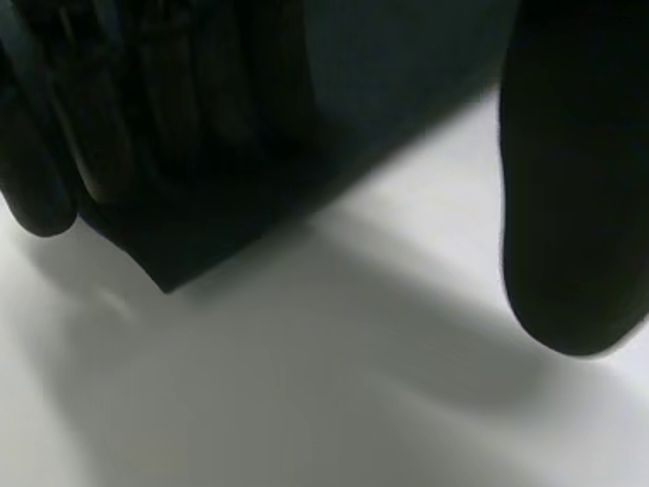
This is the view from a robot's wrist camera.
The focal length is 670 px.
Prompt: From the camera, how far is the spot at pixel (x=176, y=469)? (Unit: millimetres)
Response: 146 millimetres

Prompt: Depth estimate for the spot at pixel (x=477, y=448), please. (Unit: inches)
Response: 5.7 inches

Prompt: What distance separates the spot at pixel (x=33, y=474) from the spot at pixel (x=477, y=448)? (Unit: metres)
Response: 0.103 metres

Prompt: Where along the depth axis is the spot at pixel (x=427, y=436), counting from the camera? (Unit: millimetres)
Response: 147 millimetres

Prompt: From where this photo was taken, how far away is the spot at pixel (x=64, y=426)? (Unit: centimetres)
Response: 15.9 centimetres

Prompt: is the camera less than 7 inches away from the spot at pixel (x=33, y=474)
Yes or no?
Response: yes

